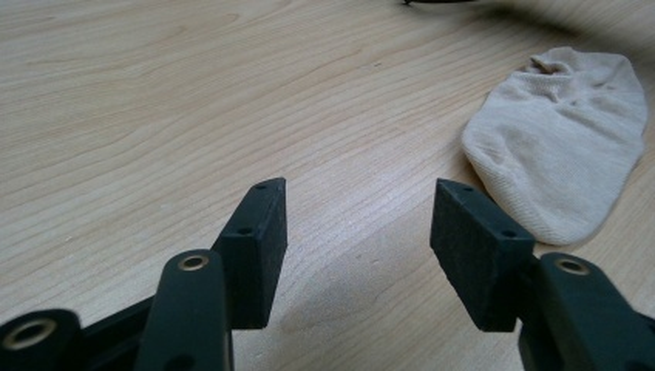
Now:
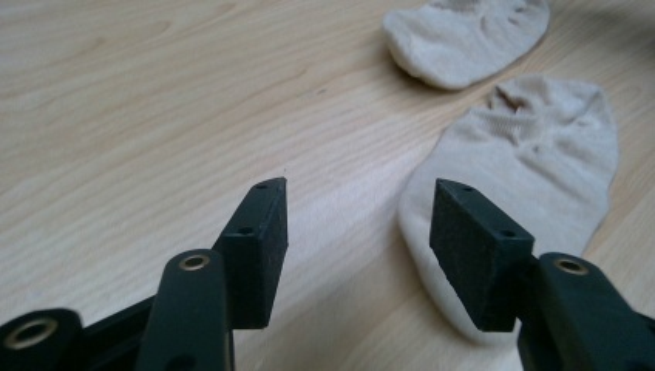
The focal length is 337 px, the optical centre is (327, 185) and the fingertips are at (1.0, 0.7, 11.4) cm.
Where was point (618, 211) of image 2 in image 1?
[652, 153]
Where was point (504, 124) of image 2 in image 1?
[543, 84]
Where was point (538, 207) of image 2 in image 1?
[581, 147]
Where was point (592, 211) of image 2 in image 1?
[630, 149]
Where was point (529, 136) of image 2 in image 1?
[565, 95]
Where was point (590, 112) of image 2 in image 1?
[618, 78]
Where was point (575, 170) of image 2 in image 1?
[611, 118]
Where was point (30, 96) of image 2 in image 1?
[134, 68]
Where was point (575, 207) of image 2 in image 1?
[614, 147]
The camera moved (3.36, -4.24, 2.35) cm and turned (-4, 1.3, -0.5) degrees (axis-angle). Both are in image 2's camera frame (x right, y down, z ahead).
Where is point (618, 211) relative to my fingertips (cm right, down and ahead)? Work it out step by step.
Match in image 1: (652, 153)
Lens distortion: small
Corrected for the turn = (652, 153) rotated by (4, -1.3, 0.5) degrees = (641, 133)
Disparity in y = 133 - 211 = -78 px
Pixels from centre = 133 - 185 = -52 px
Depth = (focal length · move down - pixels from centre · move ahead) / disparity = (337 · (-4.24) - (-52) · 2.35) / (-78) = (-1428.88 - (-122.2)) / (-78) = -1306.68 / (-78) = 16.8 cm
Right of the camera ≈ 14.7 cm
Down from the camera ≈ 1.3 cm
Offset = (right, down, depth) - fingertips = (14.7, 1.3, 16.8) - (1.0, 0.7, 11.4) = (13.7, 0.6, 5.4) cm
Between the fingers? no
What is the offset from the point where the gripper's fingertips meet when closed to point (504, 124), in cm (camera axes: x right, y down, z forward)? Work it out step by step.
Match in image 1: (543, 84)
Lens distortion: small
Corrected for the turn = (543, 84) rotated by (4, -1.3, 0.5) degrees = (538, 61)
Disparity in y = 61 - 124 = -63 px
Pixels from centre = 61 - 185 = -124 px
Depth = (focal length · move down - pixels from centre · move ahead) / disparity = (337 · (-4.24) - (-124) · 2.35) / (-63) = (-1428.88 - (-291.4)) / (-63) = -1137.48 / (-63) = 18.1 cm
Right of the camera = (x - centre x) · depth / focal length = (504 - 327) · 18.1 / 337 = 9.5 cm
Down from the camera = (y - centre y) · depth / focal length = (124 - 185) · 18.1 / 337 = -3.3 cm
Offset = (right, down, depth) - fingertips = (9.5, -3.3, 18.1) - (1.0, 0.7, 11.4) = (8.5, -4.0, 6.7) cm
Between the fingers? no
